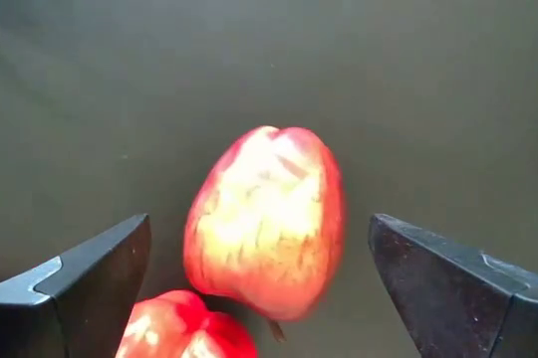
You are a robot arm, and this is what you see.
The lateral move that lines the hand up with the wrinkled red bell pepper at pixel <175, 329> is 3.5 cm left.
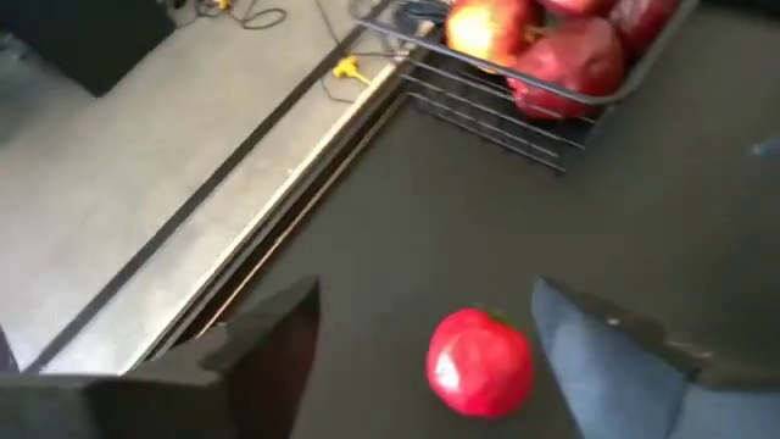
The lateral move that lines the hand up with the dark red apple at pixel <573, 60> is 12.8 cm right.
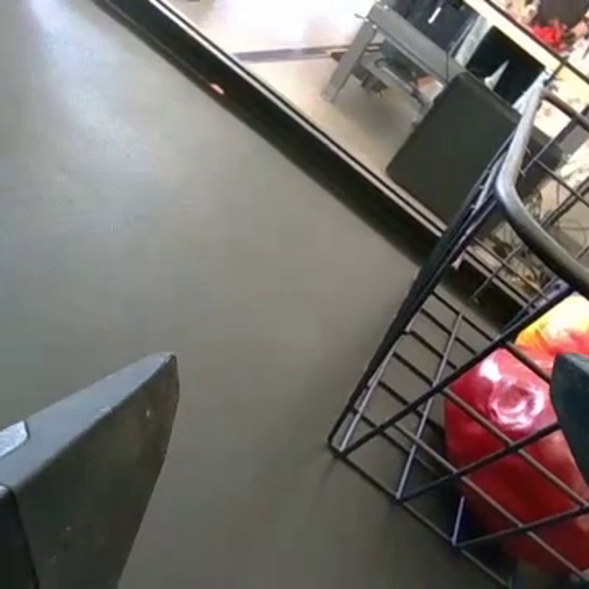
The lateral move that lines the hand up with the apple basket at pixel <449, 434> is 4.0 cm right.
